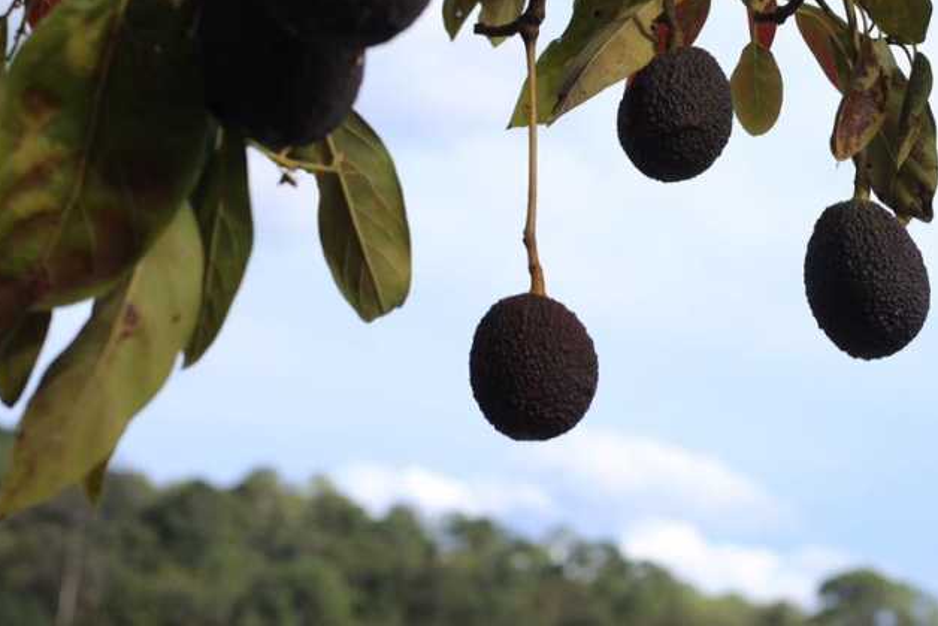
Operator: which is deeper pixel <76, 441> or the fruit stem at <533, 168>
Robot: the fruit stem at <533, 168>
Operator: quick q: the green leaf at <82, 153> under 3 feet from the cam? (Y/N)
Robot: N
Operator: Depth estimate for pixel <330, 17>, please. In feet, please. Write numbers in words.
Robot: four feet
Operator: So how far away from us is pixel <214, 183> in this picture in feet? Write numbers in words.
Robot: four feet
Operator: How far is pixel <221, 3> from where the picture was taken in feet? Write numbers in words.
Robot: four feet
